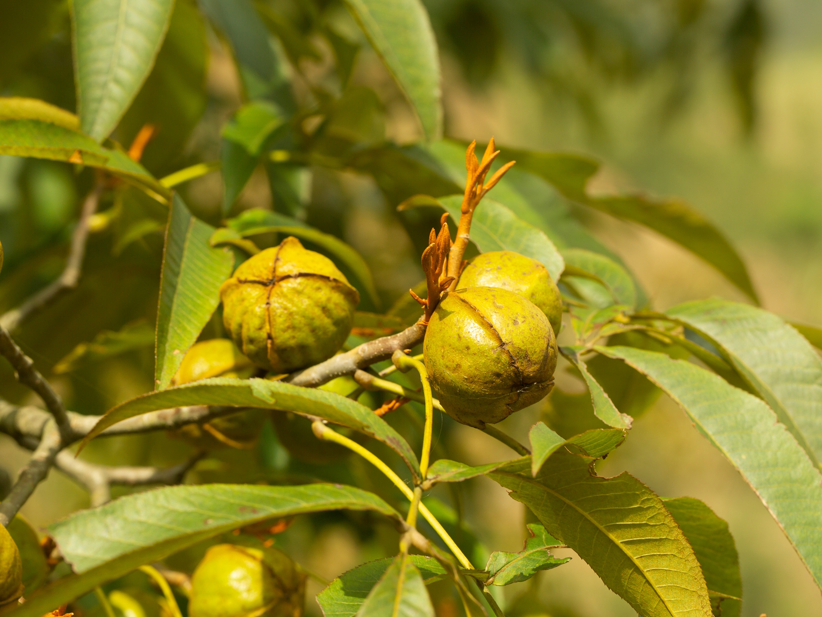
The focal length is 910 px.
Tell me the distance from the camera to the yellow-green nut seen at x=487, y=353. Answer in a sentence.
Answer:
It's roughly 238 millimetres from the lens.
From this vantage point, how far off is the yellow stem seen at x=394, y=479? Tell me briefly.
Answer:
Somewhere near 257 millimetres.
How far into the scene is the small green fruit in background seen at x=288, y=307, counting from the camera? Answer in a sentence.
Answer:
The small green fruit in background seen at x=288, y=307 sits about 276 millimetres away.
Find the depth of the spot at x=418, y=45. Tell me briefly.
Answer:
Roughly 355 millimetres from the viewpoint.
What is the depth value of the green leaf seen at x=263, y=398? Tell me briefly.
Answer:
231 millimetres, roughly.
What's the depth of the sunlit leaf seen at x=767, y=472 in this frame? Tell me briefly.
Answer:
About 264 millimetres from the camera.
